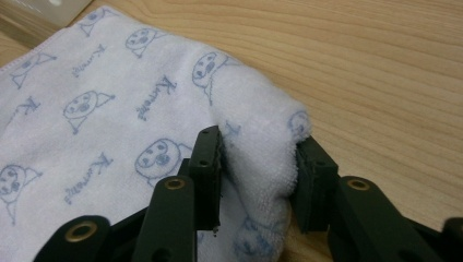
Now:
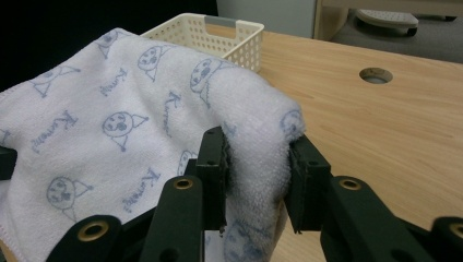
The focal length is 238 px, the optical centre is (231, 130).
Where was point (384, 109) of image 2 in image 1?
out of view
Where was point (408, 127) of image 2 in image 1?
out of view
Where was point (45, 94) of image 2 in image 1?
moved
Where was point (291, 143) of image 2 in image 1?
on the gripper
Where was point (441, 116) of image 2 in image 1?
out of view
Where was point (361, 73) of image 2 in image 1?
out of view
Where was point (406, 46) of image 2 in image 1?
out of view
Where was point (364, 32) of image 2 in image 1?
out of view
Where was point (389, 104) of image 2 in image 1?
out of view
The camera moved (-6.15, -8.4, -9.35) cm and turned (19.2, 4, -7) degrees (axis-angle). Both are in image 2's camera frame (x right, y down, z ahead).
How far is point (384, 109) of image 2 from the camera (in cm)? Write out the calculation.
In image 1: out of view, so can't triangulate
Estimated depth ≈ 33.4 cm
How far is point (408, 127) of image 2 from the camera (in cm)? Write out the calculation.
In image 1: out of view, so can't triangulate
Estimated depth ≈ 30.7 cm
